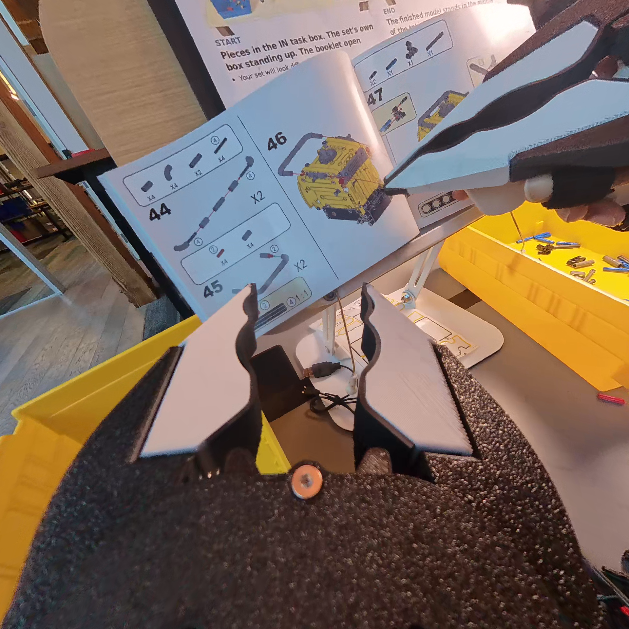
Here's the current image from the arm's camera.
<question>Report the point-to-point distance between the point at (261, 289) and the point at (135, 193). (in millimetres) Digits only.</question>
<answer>90</answer>
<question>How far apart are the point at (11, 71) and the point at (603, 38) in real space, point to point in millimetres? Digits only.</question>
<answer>3852</answer>
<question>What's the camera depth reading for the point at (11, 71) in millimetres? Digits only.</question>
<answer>2187</answer>
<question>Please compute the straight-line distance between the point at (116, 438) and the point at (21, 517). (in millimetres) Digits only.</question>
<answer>283</answer>
